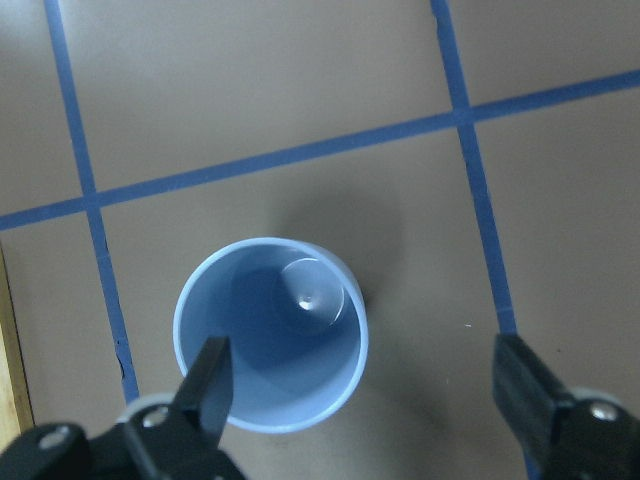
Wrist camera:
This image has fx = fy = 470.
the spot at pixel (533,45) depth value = 265 millimeters.
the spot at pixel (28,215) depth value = 305 millimeters.
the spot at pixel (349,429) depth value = 285 millimeters.
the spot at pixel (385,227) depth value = 278 millimeters.
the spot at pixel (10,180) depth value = 305 millimeters.
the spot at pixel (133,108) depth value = 294 millimeters.
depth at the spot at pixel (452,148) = 272 millimeters.
